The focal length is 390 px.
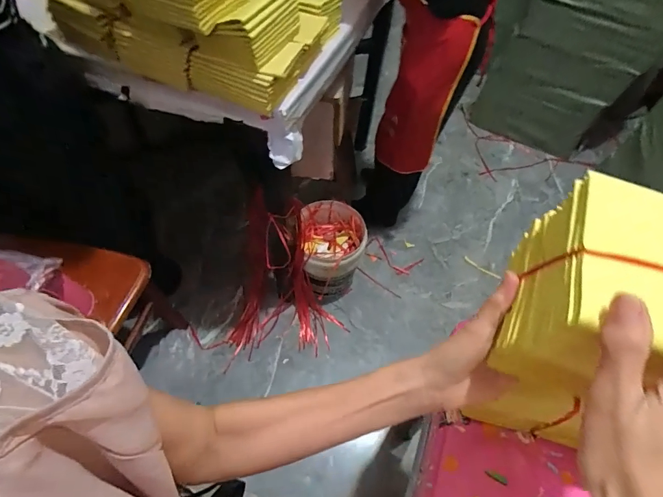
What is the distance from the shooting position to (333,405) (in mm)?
357

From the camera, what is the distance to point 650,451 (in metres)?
0.183

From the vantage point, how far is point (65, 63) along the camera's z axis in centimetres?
85.8

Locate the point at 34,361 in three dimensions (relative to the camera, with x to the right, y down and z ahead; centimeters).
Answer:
(-16.9, 6.4, 22.0)

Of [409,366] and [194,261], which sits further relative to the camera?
[194,261]

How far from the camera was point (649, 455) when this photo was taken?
183 mm

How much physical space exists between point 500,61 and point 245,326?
5.178 ft

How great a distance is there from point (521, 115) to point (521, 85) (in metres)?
0.177

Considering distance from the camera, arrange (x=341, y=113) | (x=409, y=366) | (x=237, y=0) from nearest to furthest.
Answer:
(x=409, y=366) → (x=237, y=0) → (x=341, y=113)

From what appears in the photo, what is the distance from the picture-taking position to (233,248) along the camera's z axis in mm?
1550

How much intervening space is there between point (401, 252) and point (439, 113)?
0.595 meters

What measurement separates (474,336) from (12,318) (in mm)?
319

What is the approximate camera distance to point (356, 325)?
53.16 inches

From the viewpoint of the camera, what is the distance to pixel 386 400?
34.7 cm

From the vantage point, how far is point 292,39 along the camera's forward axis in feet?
2.296

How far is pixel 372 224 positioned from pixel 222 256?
0.627m

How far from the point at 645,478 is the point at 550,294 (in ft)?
0.362

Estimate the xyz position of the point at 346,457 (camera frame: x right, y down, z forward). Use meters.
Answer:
(0.045, 0.623, 1.155)

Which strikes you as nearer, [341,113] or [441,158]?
[341,113]

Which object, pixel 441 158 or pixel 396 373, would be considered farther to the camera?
pixel 441 158

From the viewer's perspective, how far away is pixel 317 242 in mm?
1324

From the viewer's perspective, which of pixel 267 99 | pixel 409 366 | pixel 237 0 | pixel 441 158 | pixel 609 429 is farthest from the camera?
pixel 441 158

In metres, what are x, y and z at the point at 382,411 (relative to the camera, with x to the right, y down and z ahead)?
(0.046, 0.146, 0.348)
